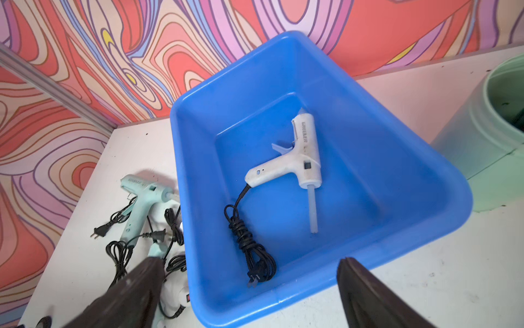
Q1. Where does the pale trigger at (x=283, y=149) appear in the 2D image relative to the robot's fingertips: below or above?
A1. The pale trigger at (x=283, y=149) appears above the robot's fingertips in the 2D image.

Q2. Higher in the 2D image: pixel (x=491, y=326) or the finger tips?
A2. The finger tips are higher in the 2D image.

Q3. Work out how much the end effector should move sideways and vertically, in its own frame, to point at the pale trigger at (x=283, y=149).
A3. It's 5.9 centimeters to the right and 5.7 centimeters down.

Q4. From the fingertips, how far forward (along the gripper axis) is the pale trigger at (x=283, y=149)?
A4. 29.0 centimeters in the pointing direction.

